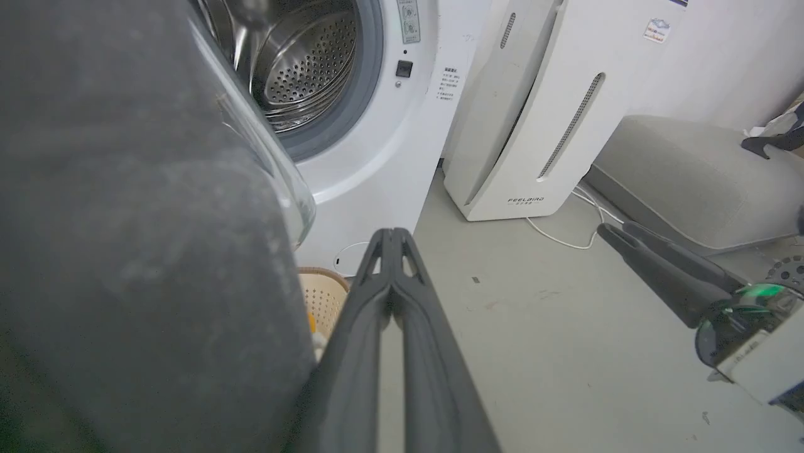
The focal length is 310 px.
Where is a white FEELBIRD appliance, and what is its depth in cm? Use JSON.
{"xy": [579, 48], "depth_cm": 64.9}
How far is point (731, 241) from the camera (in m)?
0.95
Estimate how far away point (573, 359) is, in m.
0.68
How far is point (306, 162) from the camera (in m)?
0.49
